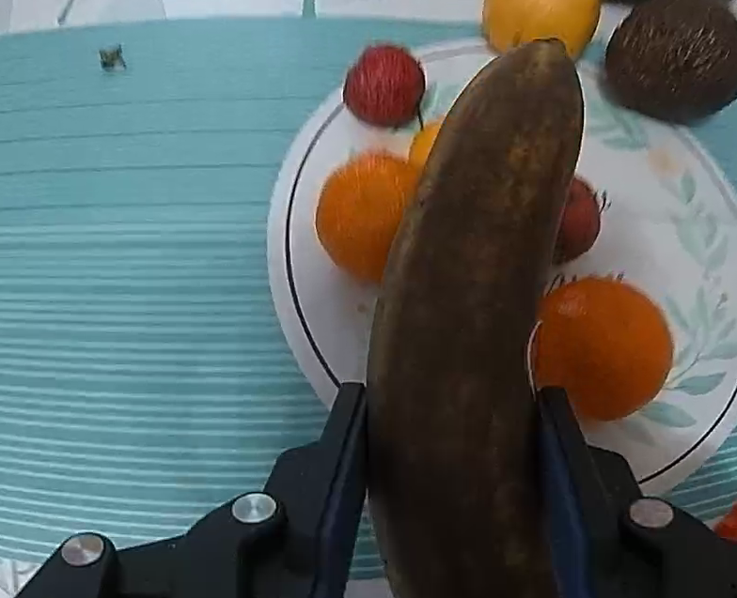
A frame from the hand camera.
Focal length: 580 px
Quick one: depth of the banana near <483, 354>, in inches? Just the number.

4.1

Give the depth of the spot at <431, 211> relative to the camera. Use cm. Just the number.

11.3

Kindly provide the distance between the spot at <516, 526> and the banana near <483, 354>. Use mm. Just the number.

33

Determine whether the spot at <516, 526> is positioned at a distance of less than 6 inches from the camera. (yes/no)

Yes

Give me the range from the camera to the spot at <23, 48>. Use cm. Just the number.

22.7

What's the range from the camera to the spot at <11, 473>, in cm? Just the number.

16.0

